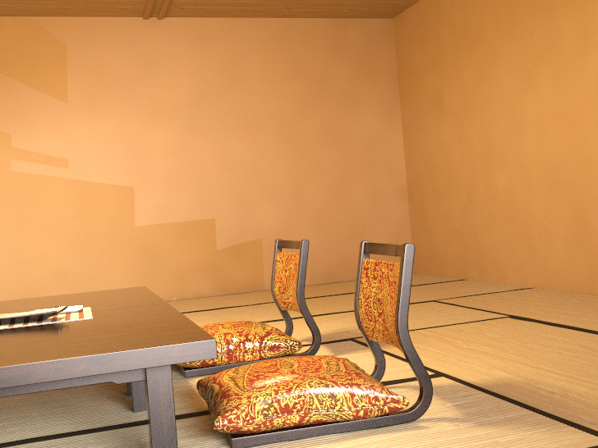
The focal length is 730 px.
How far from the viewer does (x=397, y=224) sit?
7.05 m

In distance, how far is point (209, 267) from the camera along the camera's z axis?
6507mm

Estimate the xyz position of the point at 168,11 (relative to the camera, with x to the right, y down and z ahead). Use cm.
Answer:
(-112, -183, 626)

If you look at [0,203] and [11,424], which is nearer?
[11,424]

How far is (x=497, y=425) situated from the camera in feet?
6.97

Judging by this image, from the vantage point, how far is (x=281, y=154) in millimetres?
6713

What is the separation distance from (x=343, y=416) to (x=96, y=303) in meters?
1.38

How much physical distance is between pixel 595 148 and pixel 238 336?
104 inches

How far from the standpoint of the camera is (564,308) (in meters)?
4.17

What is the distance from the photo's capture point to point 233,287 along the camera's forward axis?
657cm

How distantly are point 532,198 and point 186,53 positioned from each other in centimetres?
326

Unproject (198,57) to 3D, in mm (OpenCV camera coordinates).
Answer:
(-900, -1489, 6498)

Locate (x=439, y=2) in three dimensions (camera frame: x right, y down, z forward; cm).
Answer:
(120, -189, 617)

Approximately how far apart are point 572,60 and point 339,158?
8.78 ft

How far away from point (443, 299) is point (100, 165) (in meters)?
3.14

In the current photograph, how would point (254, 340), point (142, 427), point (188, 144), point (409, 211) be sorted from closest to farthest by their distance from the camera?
point (142, 427)
point (254, 340)
point (188, 144)
point (409, 211)

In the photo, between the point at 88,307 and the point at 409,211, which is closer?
the point at 88,307

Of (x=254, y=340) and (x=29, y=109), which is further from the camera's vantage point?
(x=29, y=109)

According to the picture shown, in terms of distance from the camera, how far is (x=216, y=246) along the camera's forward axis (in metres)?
6.53

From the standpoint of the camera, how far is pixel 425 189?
672 cm

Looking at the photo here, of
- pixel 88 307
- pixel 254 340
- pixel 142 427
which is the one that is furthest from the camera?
pixel 254 340

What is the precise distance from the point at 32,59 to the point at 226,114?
1689 millimetres

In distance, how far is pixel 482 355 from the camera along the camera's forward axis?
3093 millimetres
